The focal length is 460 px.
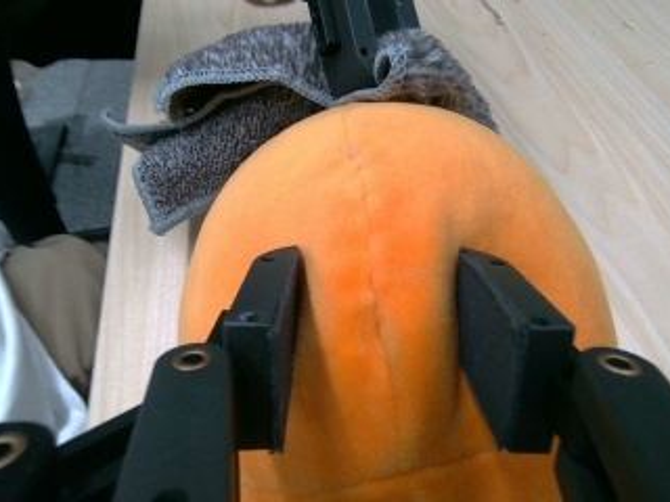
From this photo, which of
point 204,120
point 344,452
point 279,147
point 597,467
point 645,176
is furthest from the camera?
point 645,176

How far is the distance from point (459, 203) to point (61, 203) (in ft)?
4.262

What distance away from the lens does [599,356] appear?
0.067m

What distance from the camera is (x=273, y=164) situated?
117 millimetres

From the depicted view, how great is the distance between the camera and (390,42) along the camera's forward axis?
148 millimetres

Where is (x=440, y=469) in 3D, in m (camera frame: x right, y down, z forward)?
(0.021, 0.043, 0.089)

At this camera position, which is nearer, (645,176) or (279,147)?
(279,147)

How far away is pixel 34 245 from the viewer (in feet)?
1.085

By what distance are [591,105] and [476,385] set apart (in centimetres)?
24.8

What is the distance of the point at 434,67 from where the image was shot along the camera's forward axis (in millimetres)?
141

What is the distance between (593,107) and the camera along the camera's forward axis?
0.879ft

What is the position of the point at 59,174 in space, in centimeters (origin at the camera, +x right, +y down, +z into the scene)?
(-75.4, -21.0, 123.6)

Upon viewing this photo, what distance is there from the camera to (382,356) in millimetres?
89

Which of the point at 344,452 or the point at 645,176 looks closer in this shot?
the point at 344,452

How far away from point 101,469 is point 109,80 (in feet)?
5.519

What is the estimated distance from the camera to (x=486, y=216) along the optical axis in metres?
0.104

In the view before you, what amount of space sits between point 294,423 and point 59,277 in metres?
0.275

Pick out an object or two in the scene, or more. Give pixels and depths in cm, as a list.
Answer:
- orange plush ball (392,210): 9.6 cm
